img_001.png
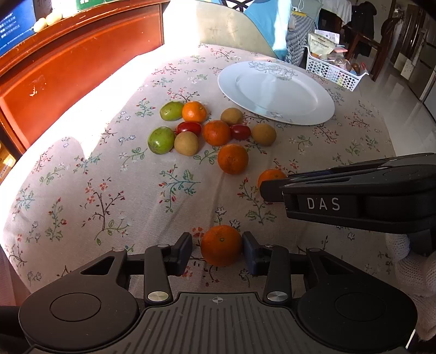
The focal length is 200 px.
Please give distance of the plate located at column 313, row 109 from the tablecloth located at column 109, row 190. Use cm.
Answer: 31.2 cm
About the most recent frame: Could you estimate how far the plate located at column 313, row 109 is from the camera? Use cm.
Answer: 28.5 cm
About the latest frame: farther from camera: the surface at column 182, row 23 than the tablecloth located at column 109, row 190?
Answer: yes
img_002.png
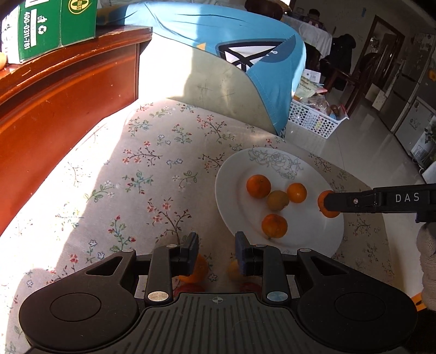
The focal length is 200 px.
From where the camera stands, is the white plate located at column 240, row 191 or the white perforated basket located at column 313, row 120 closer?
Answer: the white plate
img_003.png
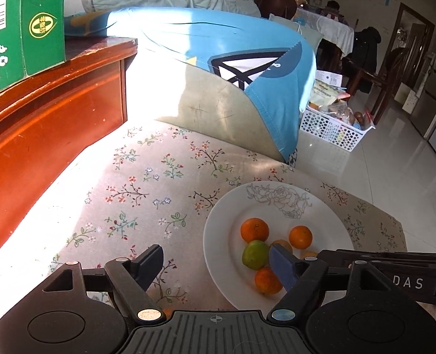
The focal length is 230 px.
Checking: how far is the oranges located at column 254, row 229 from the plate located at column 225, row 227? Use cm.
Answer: 3.6 cm
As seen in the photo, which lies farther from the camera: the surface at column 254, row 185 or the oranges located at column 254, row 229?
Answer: the surface at column 254, row 185
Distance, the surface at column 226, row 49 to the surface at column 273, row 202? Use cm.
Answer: 23.0 cm
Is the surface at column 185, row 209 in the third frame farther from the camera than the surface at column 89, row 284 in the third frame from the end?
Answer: yes
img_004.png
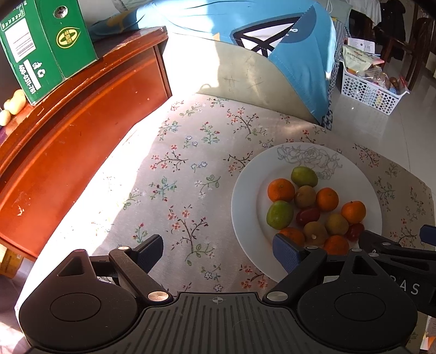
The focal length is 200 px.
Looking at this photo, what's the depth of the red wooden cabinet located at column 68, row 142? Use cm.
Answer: 24.5 cm
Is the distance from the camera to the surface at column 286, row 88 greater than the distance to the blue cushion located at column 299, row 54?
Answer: yes
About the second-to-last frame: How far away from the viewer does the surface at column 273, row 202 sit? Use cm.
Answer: 30.9 cm
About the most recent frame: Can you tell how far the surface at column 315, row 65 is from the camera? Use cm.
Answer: 23.1 cm
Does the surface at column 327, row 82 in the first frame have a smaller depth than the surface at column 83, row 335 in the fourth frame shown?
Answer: no
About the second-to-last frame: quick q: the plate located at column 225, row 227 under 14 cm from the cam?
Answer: no
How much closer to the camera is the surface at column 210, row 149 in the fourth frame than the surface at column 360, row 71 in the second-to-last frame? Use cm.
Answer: 116.2 cm
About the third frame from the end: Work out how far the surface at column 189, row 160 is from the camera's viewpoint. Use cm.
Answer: 29.7 cm
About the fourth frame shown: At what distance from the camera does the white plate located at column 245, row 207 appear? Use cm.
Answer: 23.8 cm
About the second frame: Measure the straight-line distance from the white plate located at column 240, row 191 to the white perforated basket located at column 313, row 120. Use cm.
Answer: 109.5 cm
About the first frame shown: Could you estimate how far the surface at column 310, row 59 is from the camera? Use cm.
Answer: 98.1 cm
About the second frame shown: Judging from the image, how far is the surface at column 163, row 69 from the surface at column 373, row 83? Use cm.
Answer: 402.7 cm
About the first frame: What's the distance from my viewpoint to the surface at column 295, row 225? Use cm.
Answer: 18.0 cm
